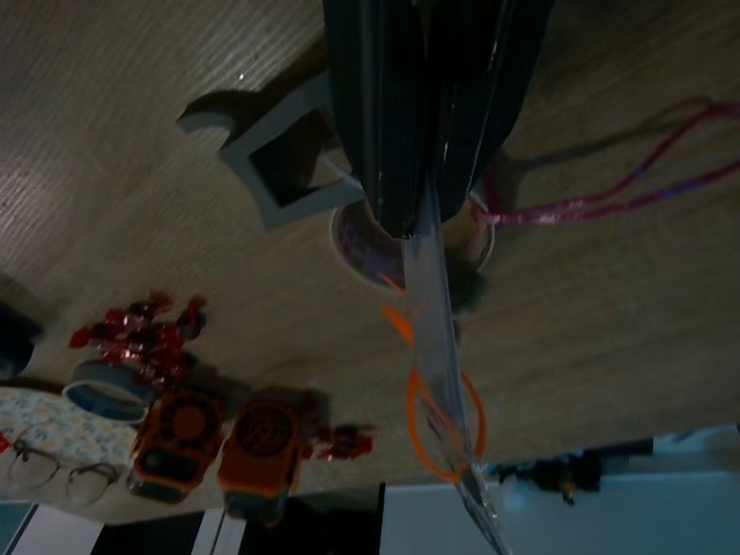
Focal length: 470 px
Give the 3D distance separating the spot at (296,439) and the spot at (265,436).
About 3.4 cm, straight-line.
the depth at the spot at (718,197)?
Approximately 26.6 cm.
please estimate depth for the spot at (296,439)
Looks like 47.7 cm.
Estimate the distance that separates the spot at (187,357) and the spot at (718,197).
Straight line: 41.9 cm.
How far into the scene is the spot at (349,309), counting from the camera?
I'd estimate 36.0 cm.
Depth of the spot at (34,162) from the viewer?
It's roughly 28.8 cm from the lens.
Is the spot at (265,436) nearer to the point the photo was taken from than the spot at (384,165)?
No
